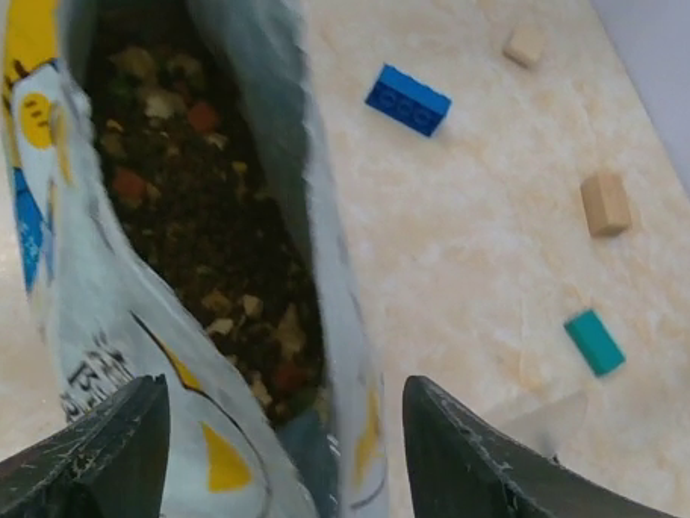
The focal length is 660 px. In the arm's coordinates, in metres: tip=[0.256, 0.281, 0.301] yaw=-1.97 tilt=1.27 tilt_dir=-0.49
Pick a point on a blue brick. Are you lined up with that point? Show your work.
Blue brick: pixel (404, 99)
Where the gripper would land if lowered straight down: (158, 506)
Error right in the image ≈ 0.168 m
Error up in the image ≈ 0.318 m
Image right, in the arm's axes = (cos(yaw), sin(yaw)) = (cos(-1.97), sin(-1.97)) = (-0.389, -0.921)
Image up, in the arm's axes = (-sin(yaw), cos(yaw)) = (0.921, -0.389)
Move = error right × image right + error up × image up = 0.168 × (-0.389, -0.921) + 0.318 × (0.921, -0.389) = (0.228, -0.278) m
New position = tip + move = (0.256, 0.281) + (0.228, -0.278) = (0.484, 0.003) m
Length of the move = √(0.228² + (-0.278)²) = 0.360 m
Lined up (within 0.02 m)? 0.360 ≥ 0.02, so no
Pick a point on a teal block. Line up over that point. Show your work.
Teal block: pixel (586, 329)
Where the gripper would land if lowered straight down: (158, 506)
Error right in the image ≈ 0.321 m
Error up in the image ≈ 0.141 m
Image right, in the arm's axes = (cos(yaw), sin(yaw)) = (cos(-1.97), sin(-1.97)) = (-0.389, -0.921)
Image up, in the arm's axes = (-sin(yaw), cos(yaw)) = (0.921, -0.389)
Move = error right × image right + error up × image up = 0.321 × (-0.389, -0.921) + 0.141 × (0.921, -0.389) = (0.005, -0.350) m
New position = tip + move = (0.256, 0.281) + (0.005, -0.350) = (0.261, -0.069) m
Length of the move = √(0.005² + (-0.350)²) = 0.350 m
Lined up before the move (within 0.02 m)? 0.350 ≥ 0.02, so no
